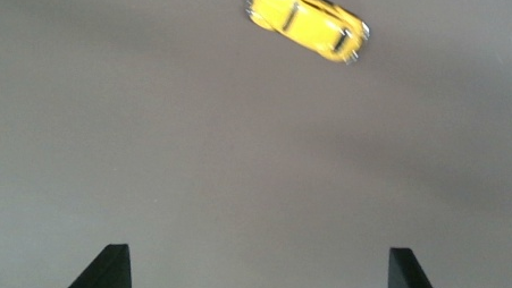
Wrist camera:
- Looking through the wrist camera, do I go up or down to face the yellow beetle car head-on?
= up
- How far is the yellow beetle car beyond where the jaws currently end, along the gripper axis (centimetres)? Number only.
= 23.6
